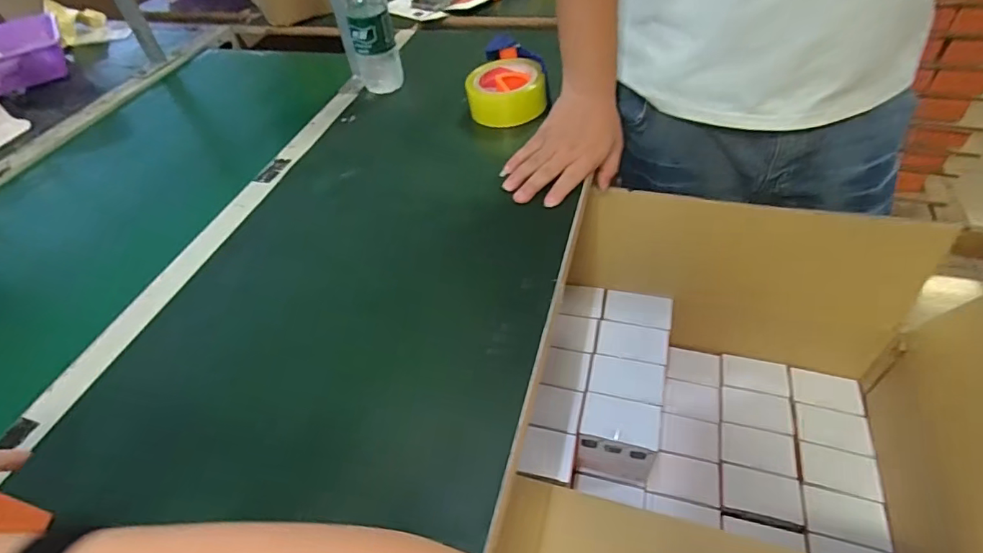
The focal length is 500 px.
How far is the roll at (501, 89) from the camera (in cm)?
72.5
